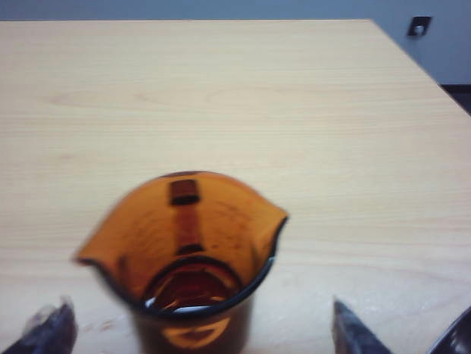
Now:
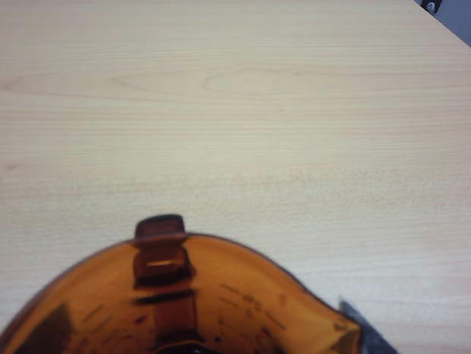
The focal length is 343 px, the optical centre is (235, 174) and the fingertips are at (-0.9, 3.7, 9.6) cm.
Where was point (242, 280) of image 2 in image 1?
[228, 195]
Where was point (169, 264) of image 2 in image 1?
[187, 194]
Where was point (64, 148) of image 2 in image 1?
[102, 144]
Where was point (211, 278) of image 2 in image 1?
[210, 198]
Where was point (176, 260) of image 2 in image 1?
[191, 192]
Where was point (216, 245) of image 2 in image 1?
[213, 176]
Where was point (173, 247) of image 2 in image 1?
[191, 182]
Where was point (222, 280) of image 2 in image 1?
[216, 198]
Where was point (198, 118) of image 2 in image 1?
[202, 123]
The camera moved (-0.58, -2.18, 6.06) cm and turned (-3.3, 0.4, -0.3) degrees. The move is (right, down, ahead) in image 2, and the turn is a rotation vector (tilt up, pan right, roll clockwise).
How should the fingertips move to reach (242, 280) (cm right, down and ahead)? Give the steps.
Match in image 1: (228, 195)
Lens distortion: small
Corrected for the turn = (228, 195) rotated by (3.3, -0.4, 0.3) degrees = (226, 175)
Disparity in y = 175 − 280 = -105 px
Pixels from centre = 175 − 174 = 1 px
Depth = (focal length × move down − pixels from centre × move ahead) / disparity = (343 × (-2.18) − 1 × 6.06) / (-105) = (-747.74 − 6.06) / (-105) = -753.8 / (-105) = 7.2 cm
Right of the camera = (x − centre x) × depth / focal length = (242 − 235) × 7.2 / 343 = 0.1 cm
Down from the camera = (y − centre y) × depth / focal length = (280 − 174) × 7.2 / 343 = 2.2 cm
From the fingertips = (right, down, depth) − fingertips = (0.1, 2.2, 7.2) − (-0.9, 3.7, 9.6) = (1.0, -1.5, -2.4) cm
Would the fingertips close on that exact spot? no
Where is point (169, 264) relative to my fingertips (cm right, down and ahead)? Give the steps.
Match in image 1: (187, 194)
Lens distortion: small
Corrected for the turn = (187, 194) rotated by (3.3, -0.4, 0.3) degrees = (185, 174)
Disparity in y = 174 − 264 = -90 px
Pixels from centre = 174 − 174 = 0 px
Depth = (focal length × move down − pixels from centre × move ahead) / disparity = (343 × (-2.18) − 0 × 6.06) / (-90) = (-747.74 − 0) / (-90) = -747.74 / (-90) = 8.3 cm
Right of the camera = (x − centre x) × depth / focal length = (169 − 235) × 8.3 / 343 = -1.6 cm
Down from the camera = (y − centre y) × depth / focal length = (264 − 174) × 8.3 / 343 = 2.2 cm
From the fingertips = (right, down, depth) − fingertips = (-1.6, 2.2, 8.3) − (-0.9, 3.7, 9.6) = (-0.7, -1.5, -1.3) cm
Would the fingertips close on that exact spot? no
